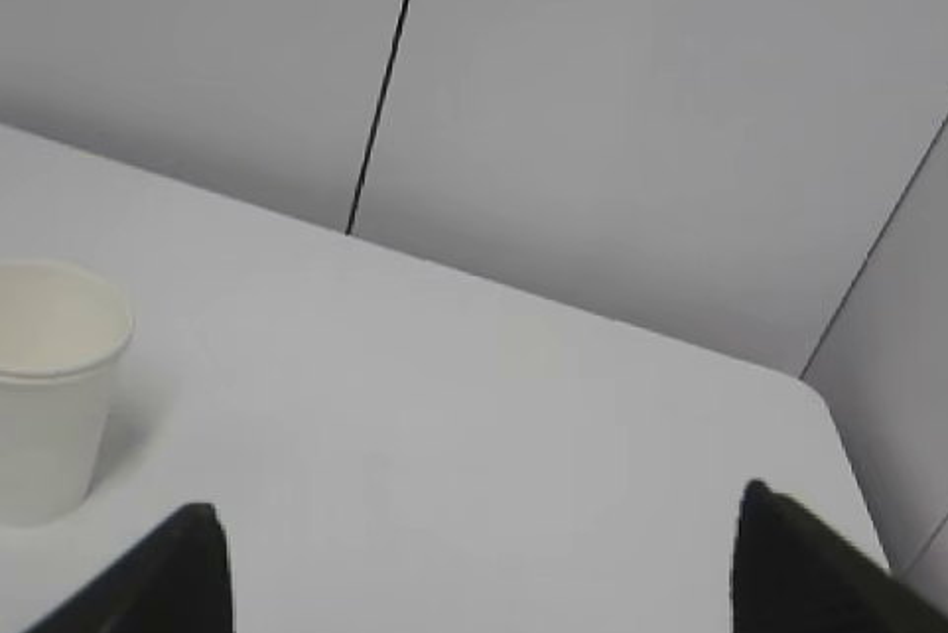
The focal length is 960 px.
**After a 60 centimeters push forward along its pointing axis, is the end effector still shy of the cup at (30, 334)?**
No

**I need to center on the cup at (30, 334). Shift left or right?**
Left

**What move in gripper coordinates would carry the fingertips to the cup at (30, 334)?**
18.4 centimeters to the left / 8.6 centimeters down / 27.9 centimeters forward

